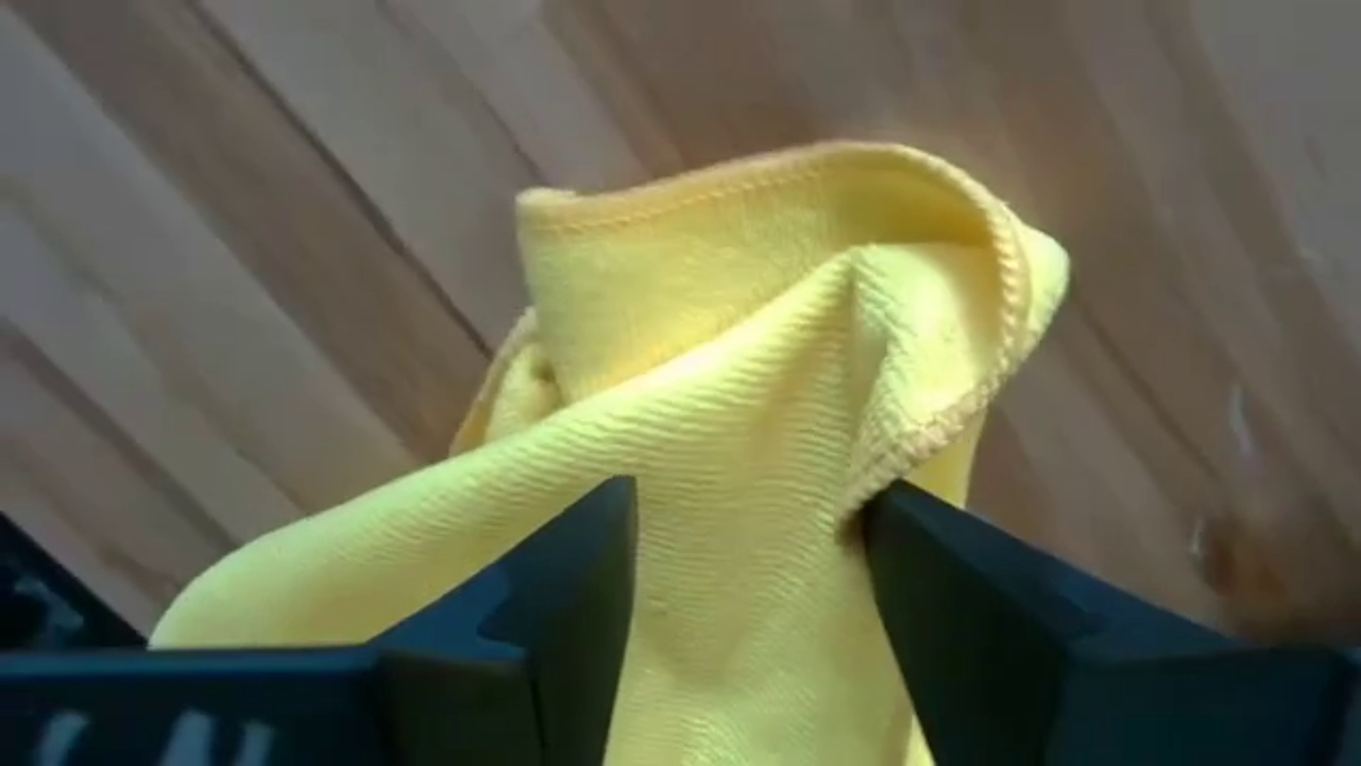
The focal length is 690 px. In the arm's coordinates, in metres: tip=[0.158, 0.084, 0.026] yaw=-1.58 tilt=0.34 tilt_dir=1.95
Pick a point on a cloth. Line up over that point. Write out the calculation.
Cloth: pixel (743, 364)
Where the gripper would land: (769, 470)
Error right in the picture ~ -0.006 m
Error up in the picture ~ 0.017 m
Picture right, in the arm's axes = (cos(yaw), sin(yaw)) = (cos(-1.58), sin(-1.58)) = (-0.009, -1.000)
Picture up, in the arm's axes = (-sin(yaw), cos(yaw)) = (1.000, -0.009)
Move = error right * picture right + error up * picture up = -0.006 * (-0.009, -1.000) + 0.017 * (1.000, -0.009) = (0.017, 0.006) m
Goal = tip + move = (0.158, 0.084) + (0.017, 0.006) = (0.175, 0.090) m
Length of the move = sqrt(0.017**2 + 0.006**2) = 0.018 m
Lined up already (within 0.02 m)? 0.018 < 0.02, so yes
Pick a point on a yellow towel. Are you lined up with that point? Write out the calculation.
Yellow towel: pixel (743, 541)
Where the gripper would land: (769, 470)
Error right in the picture ~ -0.003 m
Error up in the picture ~ -0.014 m
Picture right, in the arm's axes = (cos(yaw), sin(yaw)) = (cos(-1.58), sin(-1.58)) = (-0.009, -1.000)
Picture up, in the arm's axes = (-sin(yaw), cos(yaw)) = (1.000, -0.009)
Move = error right * picture right + error up * picture up = -0.003 * (-0.009, -1.000) + (-0.014) * (1.000, -0.009) = (-0.014, 0.003) m
Goal = tip + move = (0.158, 0.084) + (-0.014, 0.003) = (0.144, 0.087) m
Length of the move = sqrt((-0.014)**2 + 0.003**2) = 0.014 m
Lined up (within 0.02 m)? 0.014 < 0.02, so yes
